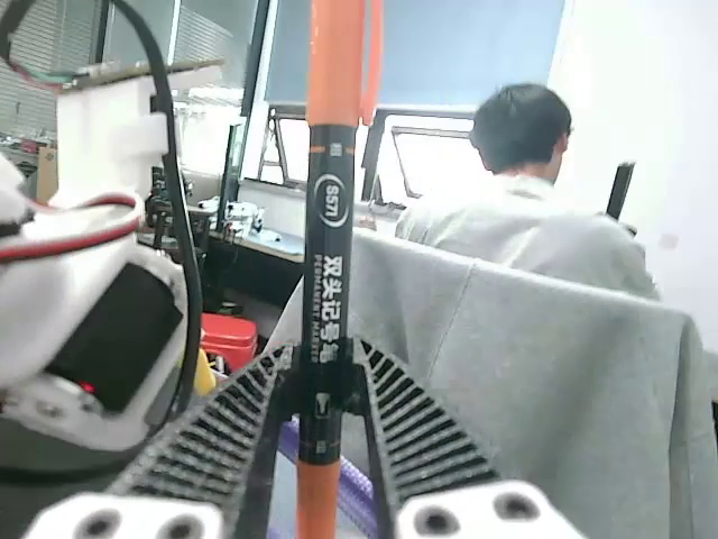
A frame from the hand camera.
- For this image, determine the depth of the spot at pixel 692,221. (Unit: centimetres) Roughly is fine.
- Approximately 142 cm.
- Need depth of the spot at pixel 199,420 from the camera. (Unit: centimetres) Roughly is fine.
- Approximately 10 cm.
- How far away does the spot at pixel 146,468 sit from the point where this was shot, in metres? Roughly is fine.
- I'd estimate 0.09 m.
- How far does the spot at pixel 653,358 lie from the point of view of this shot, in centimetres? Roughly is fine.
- Somewhere near 49 cm.
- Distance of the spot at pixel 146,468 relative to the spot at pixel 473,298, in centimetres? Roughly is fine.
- About 49 cm, straight-line.
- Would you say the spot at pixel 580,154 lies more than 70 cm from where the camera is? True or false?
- true
